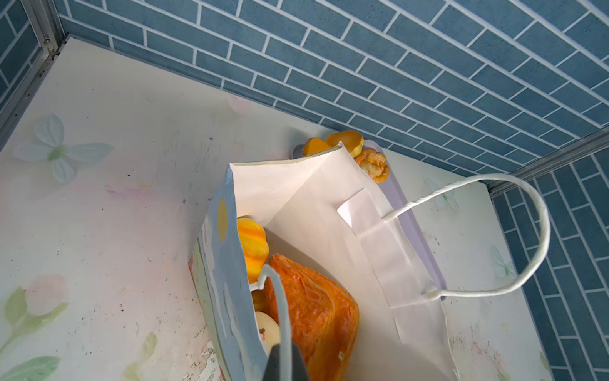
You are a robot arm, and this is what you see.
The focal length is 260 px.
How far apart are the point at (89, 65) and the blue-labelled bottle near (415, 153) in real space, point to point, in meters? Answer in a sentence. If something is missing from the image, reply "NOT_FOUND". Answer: NOT_FOUND
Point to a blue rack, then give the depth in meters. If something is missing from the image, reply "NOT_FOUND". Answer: NOT_FOUND
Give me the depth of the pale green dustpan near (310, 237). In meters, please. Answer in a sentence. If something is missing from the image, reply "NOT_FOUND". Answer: NOT_FOUND
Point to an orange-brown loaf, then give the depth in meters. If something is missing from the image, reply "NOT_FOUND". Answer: (317, 313), 0.244 m
